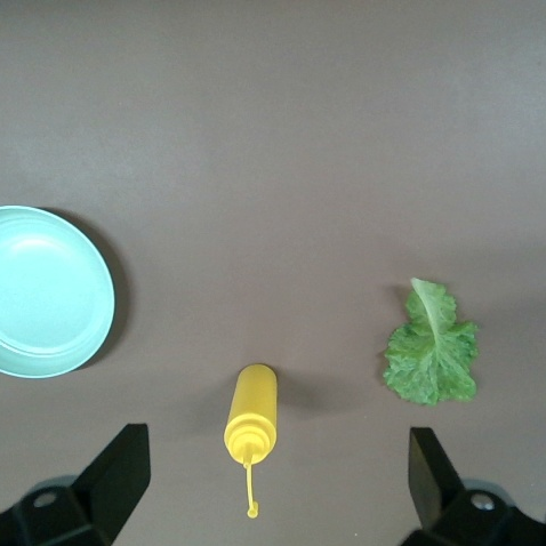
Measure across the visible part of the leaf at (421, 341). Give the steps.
Actual size: about 10.5 cm
Edge pixels: (388, 341), (475, 343)
Size in pixels = sqrt((475 - 388)^2 + (343 - 341)^2) = 87 px
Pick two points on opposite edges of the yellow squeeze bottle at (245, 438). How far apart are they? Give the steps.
Actual size: about 4.7 cm
Edge pixels: (224, 433), (273, 445)
Size in pixels = sqrt((273 - 224)^2 + (445 - 433)^2) = 50 px
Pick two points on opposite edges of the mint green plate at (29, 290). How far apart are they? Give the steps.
Actual size: about 19.7 cm
Edge pixels: (29, 207), (29, 377)
Size in pixels = 377 - 207 = 170 px
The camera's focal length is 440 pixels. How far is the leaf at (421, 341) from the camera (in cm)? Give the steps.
Depth = focal length * actual size / size in pixels = 440 * 10.5 / 87 = 53.1 cm
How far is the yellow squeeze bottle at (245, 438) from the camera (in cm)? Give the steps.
Depth = focal length * actual size / size in pixels = 440 * 4.7 / 50 = 41.4 cm
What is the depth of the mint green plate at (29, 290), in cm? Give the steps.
Depth = focal length * actual size / size in pixels = 440 * 19.7 / 170 = 51.0 cm
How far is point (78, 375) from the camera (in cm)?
53.8
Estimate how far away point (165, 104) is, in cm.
47.7
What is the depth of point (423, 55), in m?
0.472
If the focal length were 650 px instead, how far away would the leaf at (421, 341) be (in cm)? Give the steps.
Depth = focal length * actual size / size in pixels = 650 * 10.5 / 87 = 78.4 cm
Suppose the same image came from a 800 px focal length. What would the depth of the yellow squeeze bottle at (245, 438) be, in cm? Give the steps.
Depth = focal length * actual size / size in pixels = 800 * 4.7 / 50 = 75.2 cm
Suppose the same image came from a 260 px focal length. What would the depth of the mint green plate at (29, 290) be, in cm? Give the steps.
Depth = focal length * actual size / size in pixels = 260 * 19.7 / 170 = 30.1 cm
